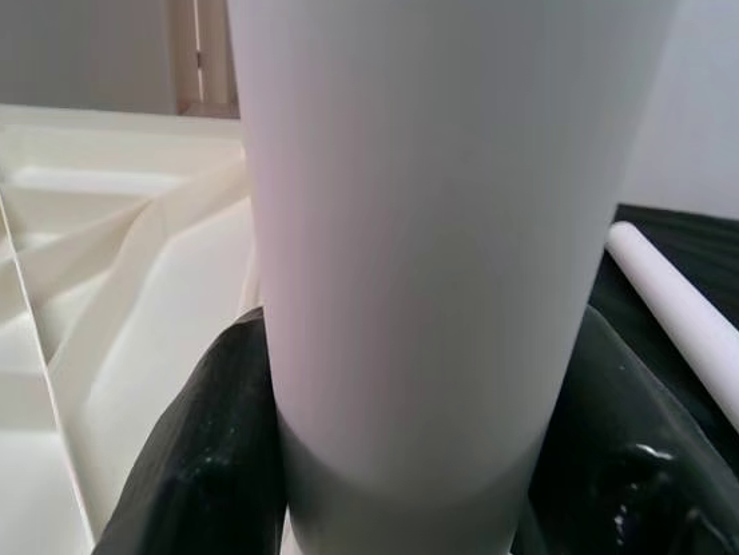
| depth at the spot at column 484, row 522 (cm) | 6 |
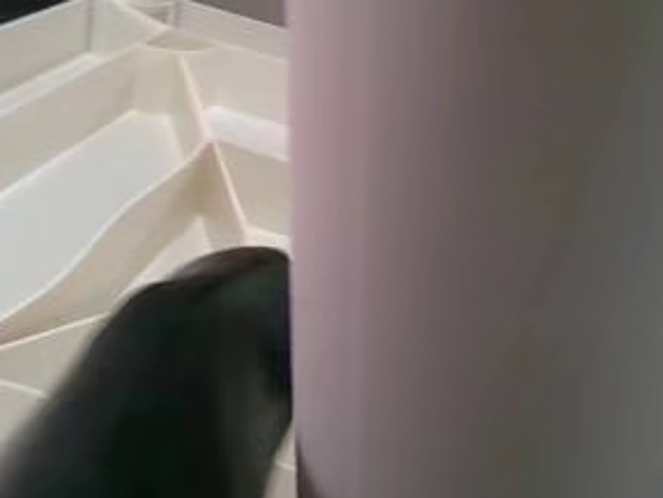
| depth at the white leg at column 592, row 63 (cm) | 5 |
